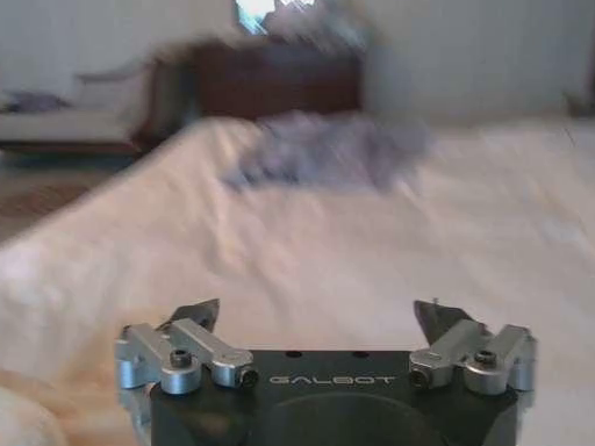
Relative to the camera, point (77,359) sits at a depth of 54.8 centimetres.
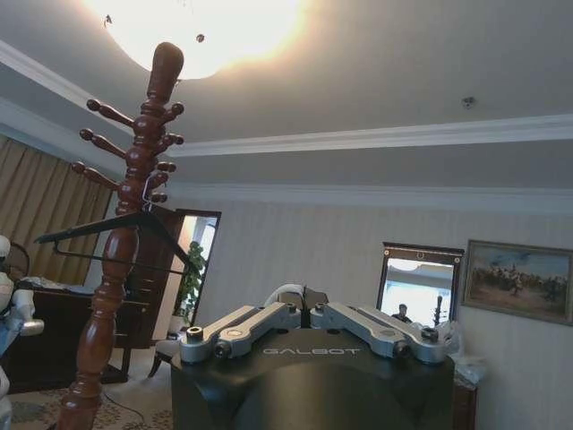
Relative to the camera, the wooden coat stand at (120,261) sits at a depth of 87.3 centimetres.
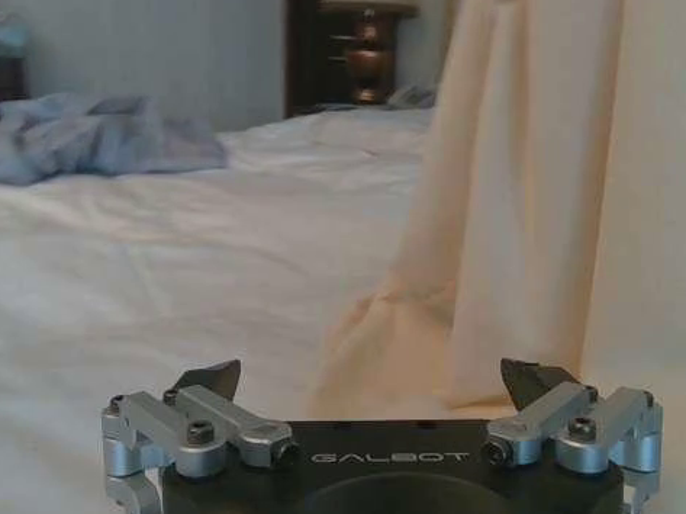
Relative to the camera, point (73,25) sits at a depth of 298.5 centimetres.
